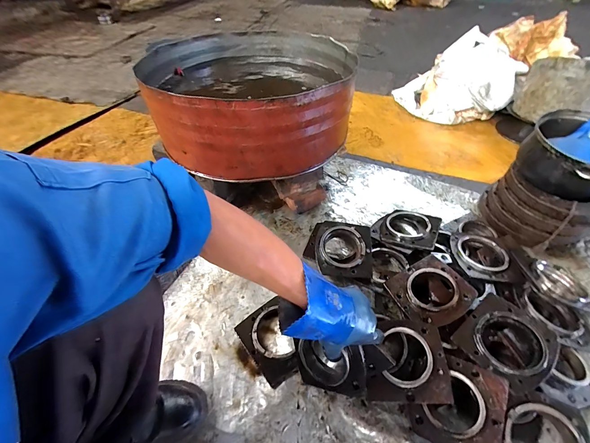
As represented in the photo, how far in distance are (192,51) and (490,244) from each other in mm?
958

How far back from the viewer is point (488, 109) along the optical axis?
1178 millimetres

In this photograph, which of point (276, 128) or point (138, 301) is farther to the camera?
point (276, 128)

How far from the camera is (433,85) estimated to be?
4.154 feet

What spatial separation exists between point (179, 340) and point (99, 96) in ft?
3.959

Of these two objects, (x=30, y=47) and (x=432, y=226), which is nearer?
(x=432, y=226)

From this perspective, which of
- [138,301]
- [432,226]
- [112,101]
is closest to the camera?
[138,301]

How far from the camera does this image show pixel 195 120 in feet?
1.838

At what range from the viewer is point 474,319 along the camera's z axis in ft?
1.898

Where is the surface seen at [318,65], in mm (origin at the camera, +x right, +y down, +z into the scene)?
(75, -494, 873)

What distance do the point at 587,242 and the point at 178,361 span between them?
108.2 cm

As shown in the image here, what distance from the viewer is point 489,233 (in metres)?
0.768

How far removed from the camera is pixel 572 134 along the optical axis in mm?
704

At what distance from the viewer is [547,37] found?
3.677 ft

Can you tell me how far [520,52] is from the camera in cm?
117.5

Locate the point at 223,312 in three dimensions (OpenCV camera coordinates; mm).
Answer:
(-169, 214, 651)

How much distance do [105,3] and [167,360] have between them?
1.797m

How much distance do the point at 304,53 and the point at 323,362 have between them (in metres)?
0.844

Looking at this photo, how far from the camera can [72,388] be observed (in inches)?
8.96

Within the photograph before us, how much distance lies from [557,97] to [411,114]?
0.506 meters

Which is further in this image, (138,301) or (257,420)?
(257,420)

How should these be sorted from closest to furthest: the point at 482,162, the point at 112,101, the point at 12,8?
1. the point at 482,162
2. the point at 112,101
3. the point at 12,8

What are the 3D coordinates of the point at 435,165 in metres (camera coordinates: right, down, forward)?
(0.542, -0.216, 1.063)
